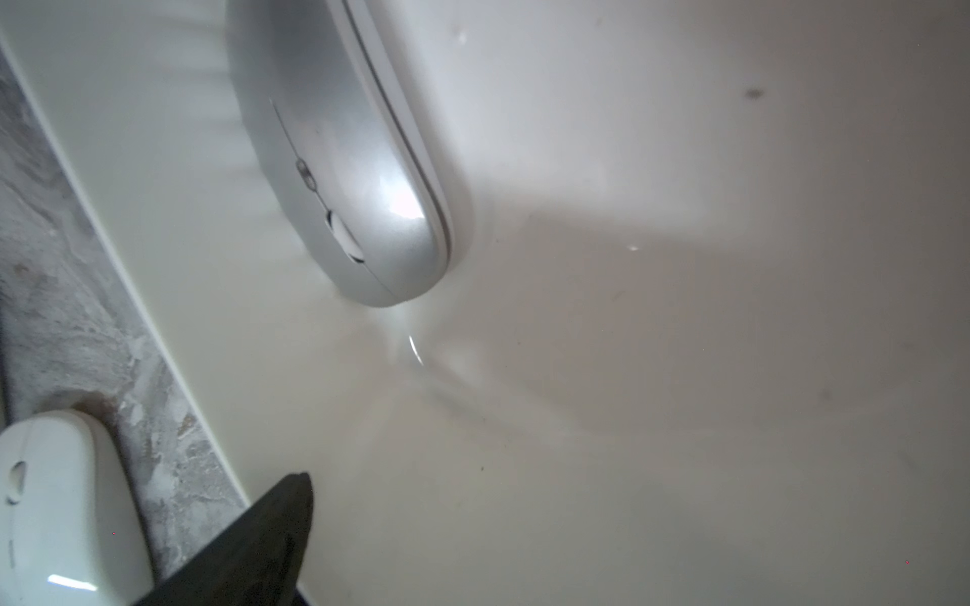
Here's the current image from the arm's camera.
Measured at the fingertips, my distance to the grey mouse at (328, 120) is 10.3 cm.
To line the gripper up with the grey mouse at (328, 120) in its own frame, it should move 3.8 cm left and 8.7 cm up.
